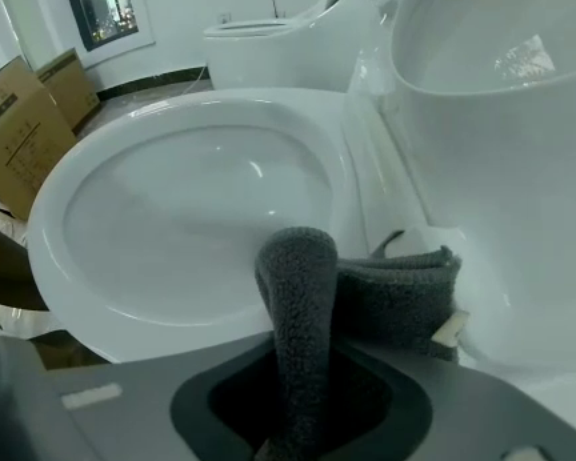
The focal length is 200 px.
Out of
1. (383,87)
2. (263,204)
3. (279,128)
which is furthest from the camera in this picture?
(263,204)

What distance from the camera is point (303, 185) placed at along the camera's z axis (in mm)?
316

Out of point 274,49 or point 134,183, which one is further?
point 274,49

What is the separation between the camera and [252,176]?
343mm

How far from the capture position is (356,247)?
0.506ft

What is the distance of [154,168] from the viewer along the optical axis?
314 mm

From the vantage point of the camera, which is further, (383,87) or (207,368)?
(383,87)

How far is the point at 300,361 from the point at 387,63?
269 mm

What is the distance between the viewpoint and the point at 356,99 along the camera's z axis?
19.0cm

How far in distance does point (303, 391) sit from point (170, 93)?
1.72m

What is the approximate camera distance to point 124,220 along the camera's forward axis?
29.8 centimetres

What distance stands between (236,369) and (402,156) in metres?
0.18

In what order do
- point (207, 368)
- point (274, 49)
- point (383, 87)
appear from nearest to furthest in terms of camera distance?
1. point (207, 368)
2. point (383, 87)
3. point (274, 49)

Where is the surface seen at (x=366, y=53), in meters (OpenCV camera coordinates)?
(0.094, -0.228, 0.197)

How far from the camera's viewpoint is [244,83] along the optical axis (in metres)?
0.63

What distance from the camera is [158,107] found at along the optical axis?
262 millimetres

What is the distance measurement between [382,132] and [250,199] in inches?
9.81

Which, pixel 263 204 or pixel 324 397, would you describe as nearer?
pixel 324 397

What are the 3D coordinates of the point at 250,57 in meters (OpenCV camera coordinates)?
(-0.135, -0.560, 0.540)

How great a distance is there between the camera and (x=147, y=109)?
0.26 meters

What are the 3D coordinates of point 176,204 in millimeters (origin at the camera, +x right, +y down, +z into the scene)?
(-199, -46, 339)

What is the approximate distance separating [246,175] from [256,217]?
7.7 cm

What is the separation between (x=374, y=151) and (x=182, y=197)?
321 mm
